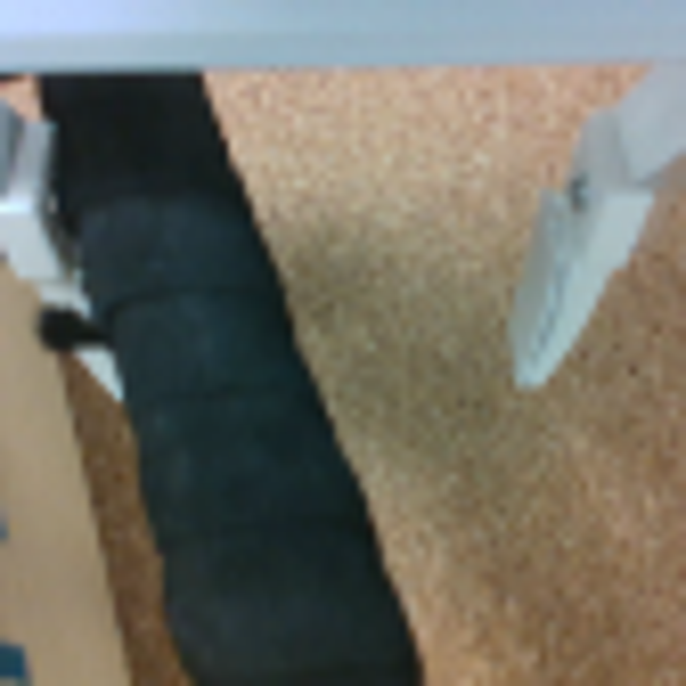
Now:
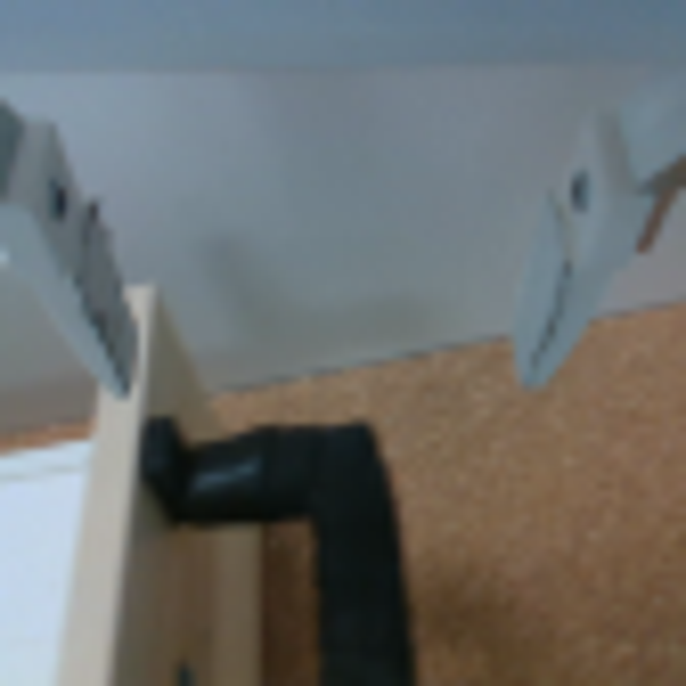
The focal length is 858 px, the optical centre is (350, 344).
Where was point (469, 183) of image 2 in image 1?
out of view
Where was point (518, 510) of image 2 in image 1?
[378, 152]
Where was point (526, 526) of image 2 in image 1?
[392, 170]
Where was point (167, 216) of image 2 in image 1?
out of view
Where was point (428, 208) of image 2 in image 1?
out of view
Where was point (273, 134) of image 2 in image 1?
out of view
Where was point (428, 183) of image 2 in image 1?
out of view
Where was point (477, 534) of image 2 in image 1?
[330, 192]
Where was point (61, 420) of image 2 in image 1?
out of view
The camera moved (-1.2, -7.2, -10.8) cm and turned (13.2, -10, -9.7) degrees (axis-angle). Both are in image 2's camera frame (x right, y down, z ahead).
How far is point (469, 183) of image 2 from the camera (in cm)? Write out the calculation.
Same point in image 1: out of view, so can't triangulate
Depth: about 40.4 cm
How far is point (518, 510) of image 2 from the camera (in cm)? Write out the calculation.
Same point in image 1: (378, 152)
Lens distortion: small
Without the rotation = (378, 152) rotated by (-13.2, 10, 9.7) degrees = (543, 370)
Disparity in y = 370 - 510 = -140 px
Pixels from centre = 370 - 344 = 26 px
Depth = (focal length * move down - pixels from centre * move ahead) / disparity = (858 * (-7.2) - 26 * (-10.8)) / (-140) = (-6177.6 - (-280.8)) / (-140) = -5896.8 / (-140) = 42.1 cm
